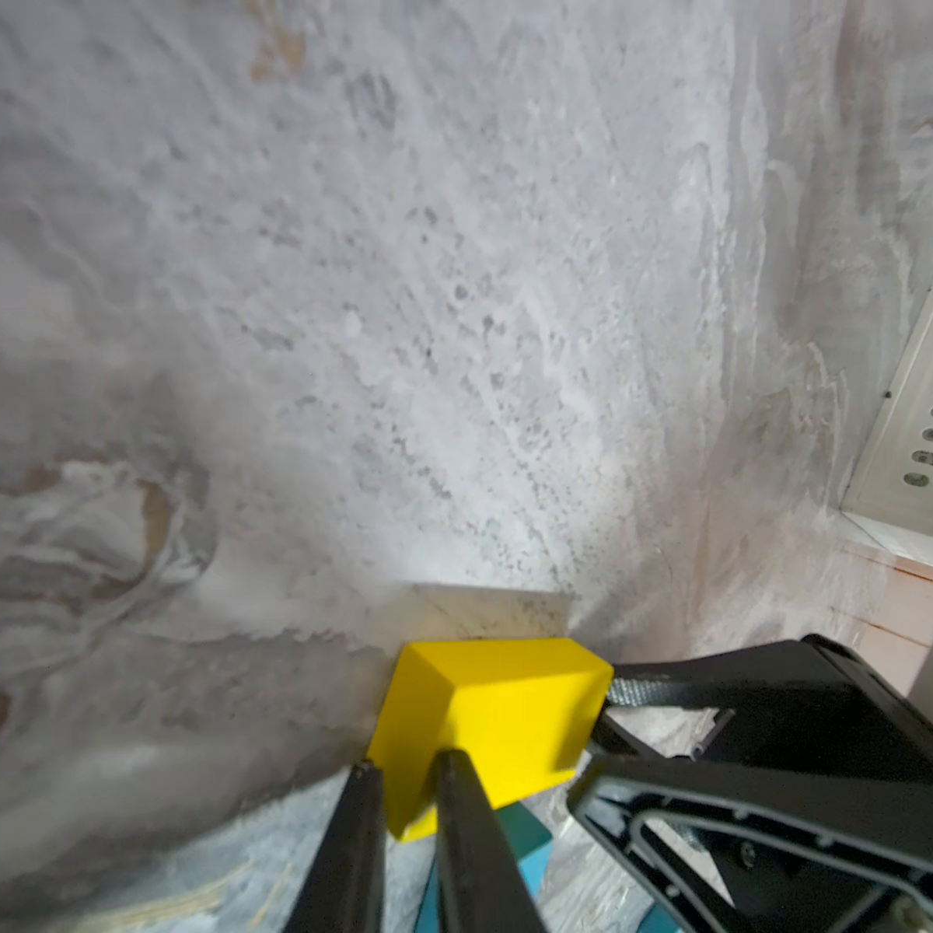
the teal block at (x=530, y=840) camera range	0.13m
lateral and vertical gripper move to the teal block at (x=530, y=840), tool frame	Right by 0.03m; down by 0.04m
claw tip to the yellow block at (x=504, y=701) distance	0.02m
